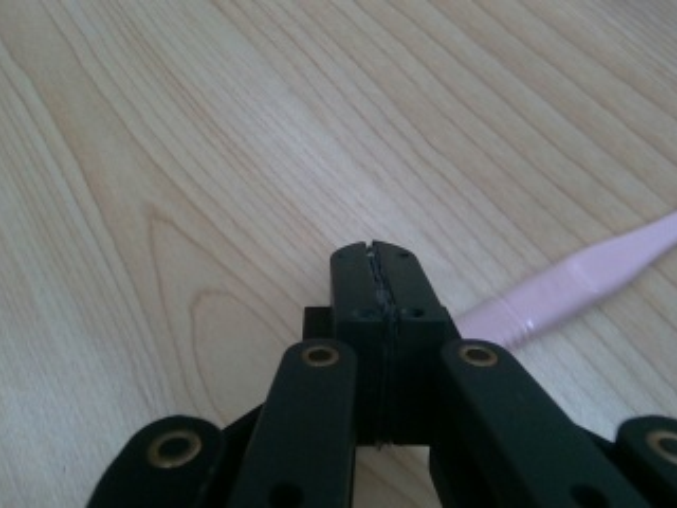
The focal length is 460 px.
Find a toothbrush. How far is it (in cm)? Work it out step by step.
Position in the image: (623, 255)
Opposite edges: (618, 235), (639, 272)
Size in pixels = √((639 − 618)² + (272 − 235)²) = 43 px
Actual size ≈ 1.0 cm
Depth = focal length × actual size / size in pixels = 460 × 1.0 / 43 = 10.7 cm
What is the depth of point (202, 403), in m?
0.11
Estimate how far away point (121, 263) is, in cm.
12.8
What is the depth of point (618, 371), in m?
0.11
